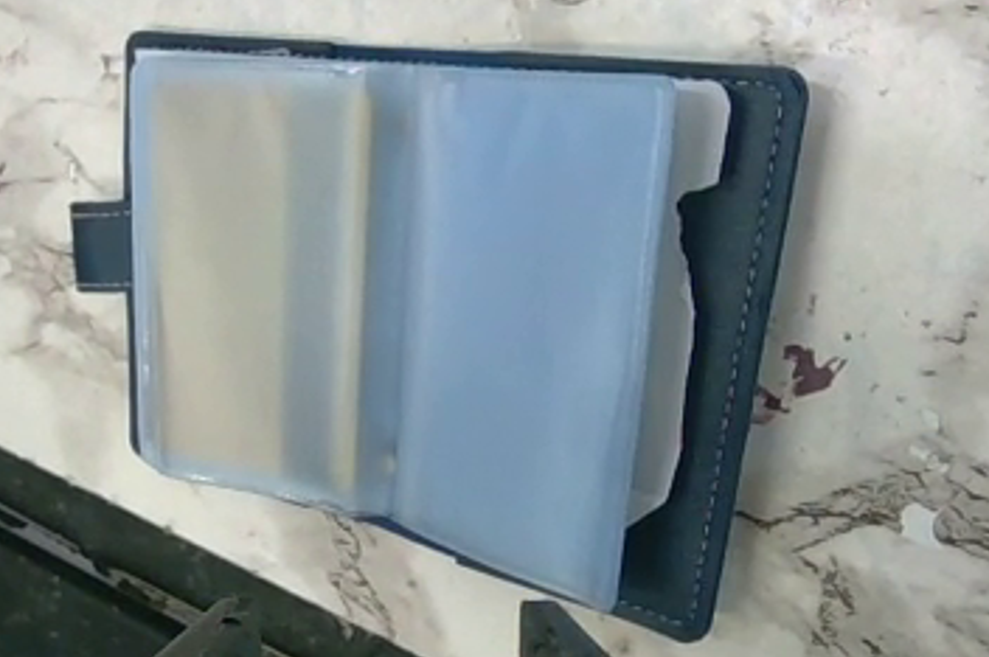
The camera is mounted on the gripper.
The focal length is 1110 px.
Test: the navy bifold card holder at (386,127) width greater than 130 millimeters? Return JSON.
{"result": false}
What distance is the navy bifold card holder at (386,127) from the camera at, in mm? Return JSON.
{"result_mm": 219}
